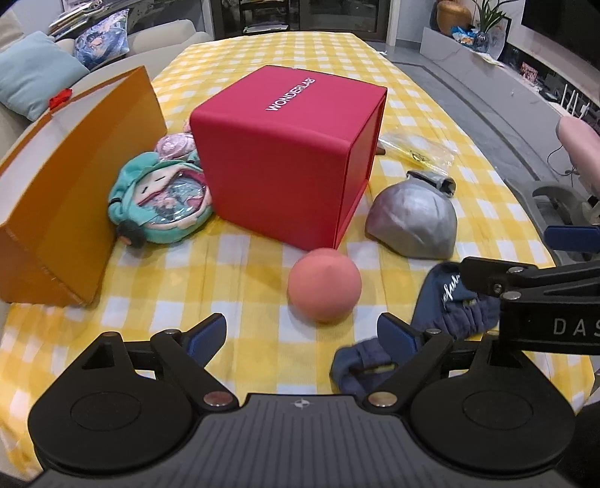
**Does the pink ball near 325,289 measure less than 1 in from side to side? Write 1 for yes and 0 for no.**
0

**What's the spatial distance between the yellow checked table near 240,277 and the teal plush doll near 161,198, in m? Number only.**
0.121

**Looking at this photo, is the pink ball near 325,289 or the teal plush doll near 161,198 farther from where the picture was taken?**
teal plush doll

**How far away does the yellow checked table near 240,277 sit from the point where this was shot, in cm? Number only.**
22.8

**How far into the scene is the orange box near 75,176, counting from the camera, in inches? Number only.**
7.2

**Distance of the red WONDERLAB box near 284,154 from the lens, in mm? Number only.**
168

